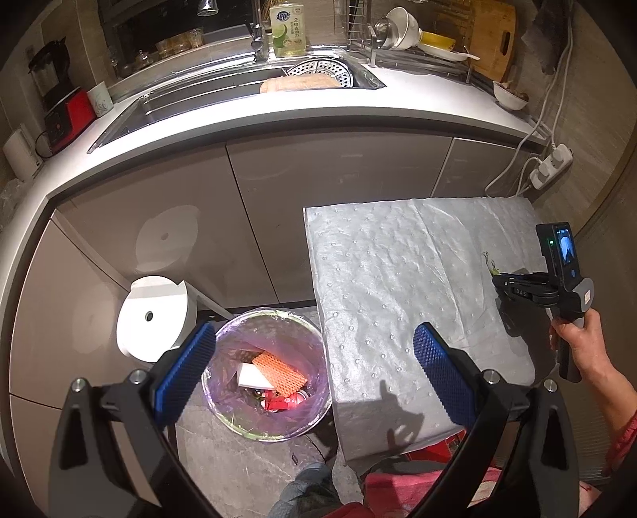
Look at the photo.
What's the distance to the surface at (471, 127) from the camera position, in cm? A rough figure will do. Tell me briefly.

The distance between the lens and the surface at (471, 127) is 38 centimeters.

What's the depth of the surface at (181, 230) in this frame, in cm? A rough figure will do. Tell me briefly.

Relative to the camera, the surface at (181, 230) sits at a depth of 54 centimeters.

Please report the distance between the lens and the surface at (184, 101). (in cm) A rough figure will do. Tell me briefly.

Looking through the camera, the surface at (184, 101) is about 63 centimeters away.

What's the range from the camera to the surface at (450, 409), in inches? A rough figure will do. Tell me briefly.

The surface at (450, 409) is at a depth of 3 inches.

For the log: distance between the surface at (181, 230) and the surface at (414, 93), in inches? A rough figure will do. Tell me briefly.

A string stretched from the surface at (181, 230) to the surface at (414, 93) would measure 24 inches.

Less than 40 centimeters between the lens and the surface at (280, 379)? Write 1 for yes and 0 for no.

0

